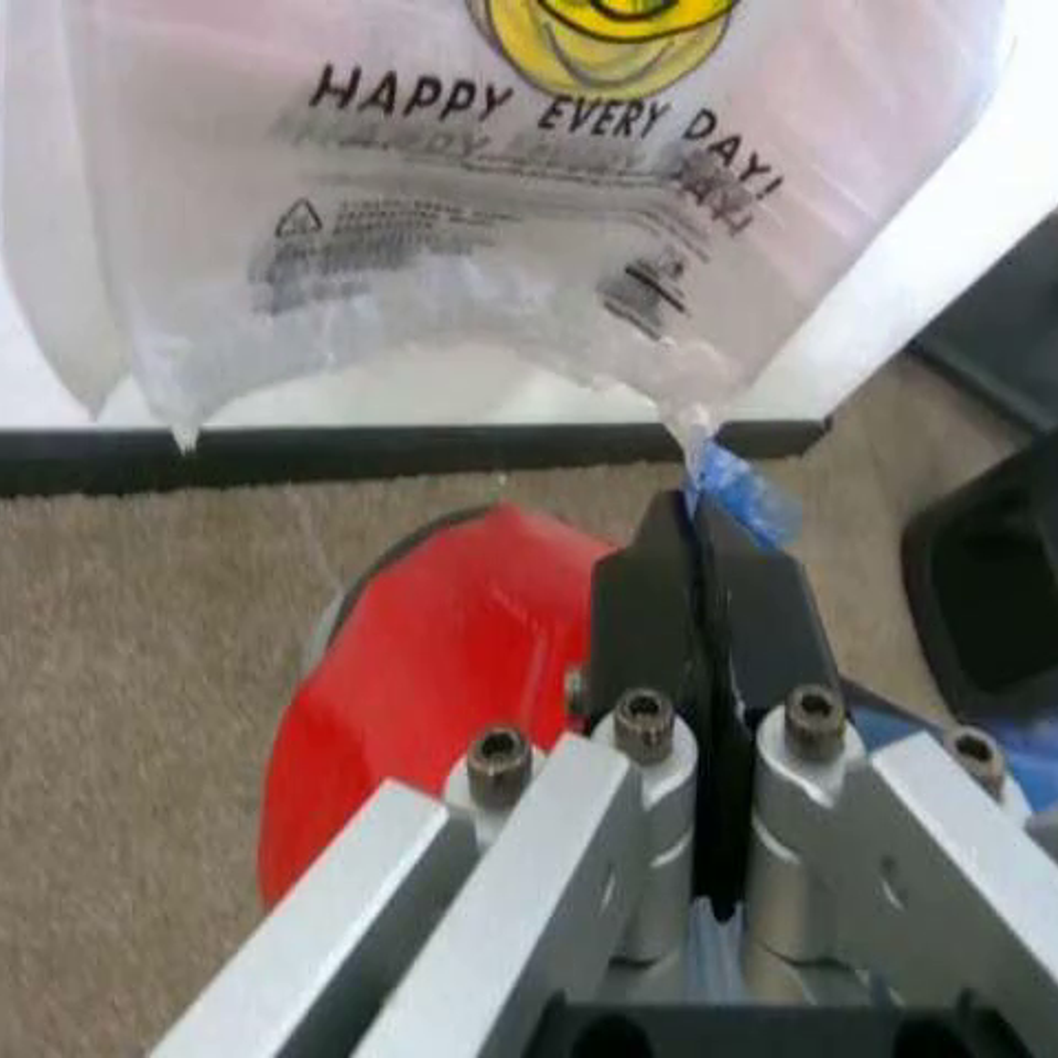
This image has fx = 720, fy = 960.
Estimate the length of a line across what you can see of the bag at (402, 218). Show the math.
True size ≈ 32.2 cm
Opposite edges: (98, 218), (889, 218)
Apparent size = 889 - 98 = 791 px
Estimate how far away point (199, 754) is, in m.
0.441
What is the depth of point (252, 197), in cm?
25.6
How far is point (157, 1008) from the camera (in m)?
0.389
